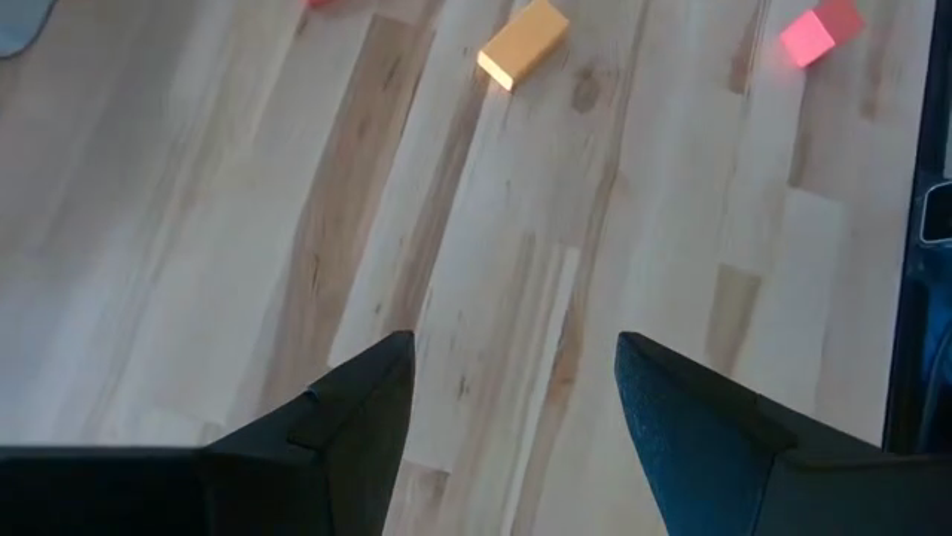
1. Scanning the image right to left, which of the red block at (818, 32) or the orange bar at (524, 43) would the arm reach last?
the orange bar
2. Which way would you flick the orange bar at (524, 43), right or left from the camera's view, to shrink its gap to the red block at (818, 32)?
right
